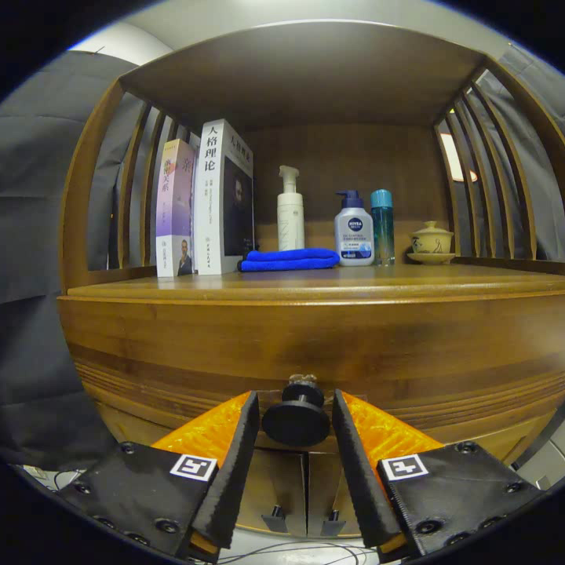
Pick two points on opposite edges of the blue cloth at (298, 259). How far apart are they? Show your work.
Actual size ≈ 13.7 cm
Edge pixels: (240, 262), (338, 257)
Size in pixels = sqrt((338 - 240)^2 + (262 - 257)^2) = 98 px
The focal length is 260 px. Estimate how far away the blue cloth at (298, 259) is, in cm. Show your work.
Depth = focal length * actual size / size in pixels = 260 * 13.7 / 98 = 36.3 cm
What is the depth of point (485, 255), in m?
0.351
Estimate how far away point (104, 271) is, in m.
0.259
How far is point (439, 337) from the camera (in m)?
0.148
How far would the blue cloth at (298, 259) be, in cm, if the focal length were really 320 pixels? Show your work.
Depth = focal length * actual size / size in pixels = 320 * 13.7 / 98 = 44.7 cm
